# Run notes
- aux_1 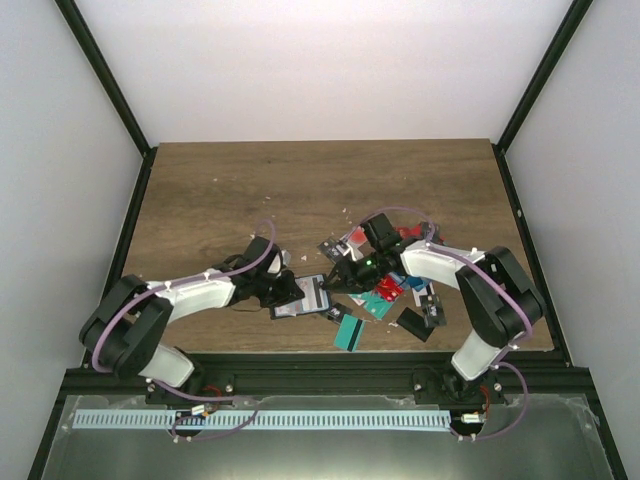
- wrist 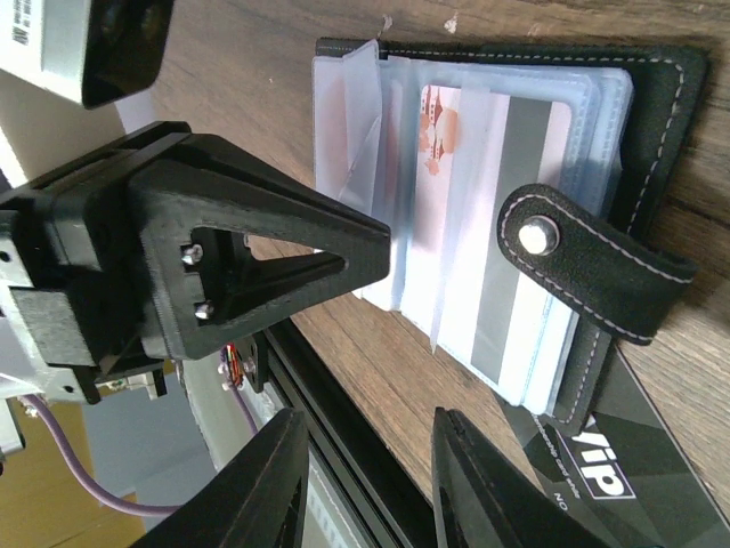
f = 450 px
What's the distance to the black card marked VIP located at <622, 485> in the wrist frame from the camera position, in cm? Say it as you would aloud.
thirteen centimetres

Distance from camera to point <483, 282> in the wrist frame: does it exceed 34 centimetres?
nope

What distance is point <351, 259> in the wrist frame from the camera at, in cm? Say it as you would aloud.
fifteen centimetres

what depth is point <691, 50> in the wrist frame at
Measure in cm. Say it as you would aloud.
nine centimetres

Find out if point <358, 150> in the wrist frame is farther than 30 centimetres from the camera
nope

